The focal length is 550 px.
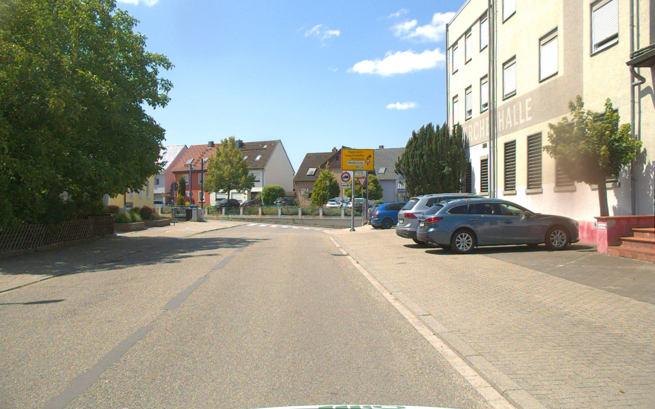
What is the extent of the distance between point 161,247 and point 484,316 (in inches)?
629

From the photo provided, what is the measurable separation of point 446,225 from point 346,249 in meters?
4.05

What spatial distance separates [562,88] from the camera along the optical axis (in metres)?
19.1

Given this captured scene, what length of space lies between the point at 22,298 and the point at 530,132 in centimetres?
1840

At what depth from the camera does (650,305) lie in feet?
25.3

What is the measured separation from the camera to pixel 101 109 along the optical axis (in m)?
20.9

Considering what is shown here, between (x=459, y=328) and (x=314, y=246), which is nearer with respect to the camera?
(x=459, y=328)

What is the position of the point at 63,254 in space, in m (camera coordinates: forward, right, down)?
(17.83, -8.73, 1.63)

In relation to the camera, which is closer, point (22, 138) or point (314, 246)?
point (22, 138)

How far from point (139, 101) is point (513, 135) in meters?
16.6

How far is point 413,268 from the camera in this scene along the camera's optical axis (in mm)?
12490

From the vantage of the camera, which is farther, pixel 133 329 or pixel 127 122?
pixel 127 122

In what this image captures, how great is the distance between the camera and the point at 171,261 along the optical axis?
48.8 feet

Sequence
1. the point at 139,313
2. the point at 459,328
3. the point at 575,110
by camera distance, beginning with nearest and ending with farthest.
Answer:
1. the point at 459,328
2. the point at 139,313
3. the point at 575,110

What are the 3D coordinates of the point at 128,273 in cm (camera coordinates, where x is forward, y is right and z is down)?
(1266, -470, 158)

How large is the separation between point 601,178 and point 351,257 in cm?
707

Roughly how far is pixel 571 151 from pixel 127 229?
927 inches

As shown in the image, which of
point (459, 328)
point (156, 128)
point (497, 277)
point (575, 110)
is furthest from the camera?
point (156, 128)

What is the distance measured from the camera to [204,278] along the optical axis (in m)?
11.1

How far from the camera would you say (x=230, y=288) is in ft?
32.6

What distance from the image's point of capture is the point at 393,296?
9116mm

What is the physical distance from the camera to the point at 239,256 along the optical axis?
15687 mm

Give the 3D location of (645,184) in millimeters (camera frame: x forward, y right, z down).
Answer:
(14661, 8328, -432)
